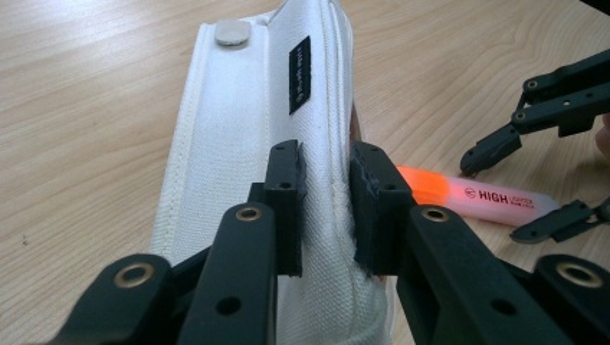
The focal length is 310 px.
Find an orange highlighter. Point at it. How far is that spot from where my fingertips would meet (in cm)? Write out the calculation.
Where the fingertips would meet: at (331, 193), depth ≈ 11.4 cm
Orange highlighter: at (510, 206), depth ≈ 19.7 cm
Ahead = object depth − fingertip depth = 19.7 − 11.4 = 8.3 cm
Right of the fingertips ≈ 12.1 cm
Down from the fingertips ≈ 1.4 cm
Straight-line distance = √(ahead² + right² + down²) = √(8.3² + 12.1² + 1.4²) = 14.7 cm
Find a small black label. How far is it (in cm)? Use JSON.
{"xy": [301, 75], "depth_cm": 15.1}
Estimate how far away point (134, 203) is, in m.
0.17
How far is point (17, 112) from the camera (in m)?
0.19
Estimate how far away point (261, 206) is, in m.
0.08
